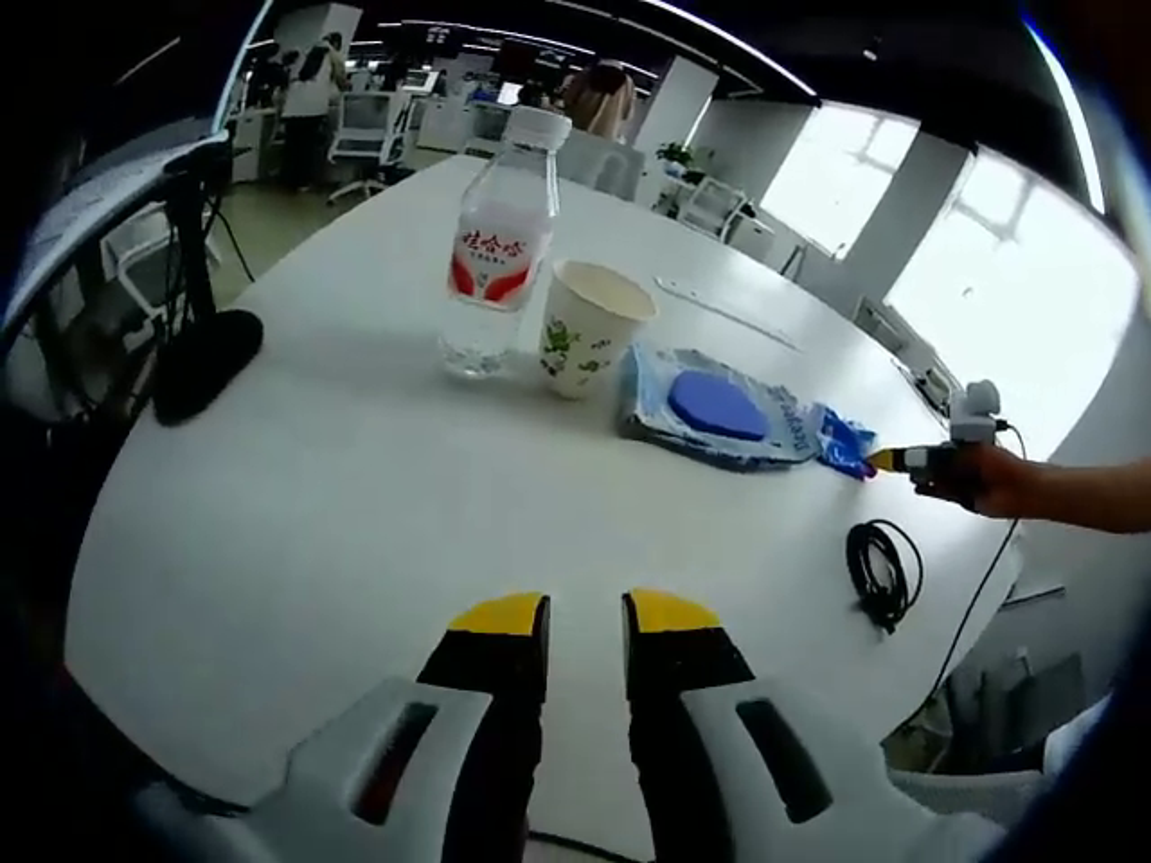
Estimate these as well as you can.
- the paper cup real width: 5.9 cm
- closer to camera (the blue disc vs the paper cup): the paper cup
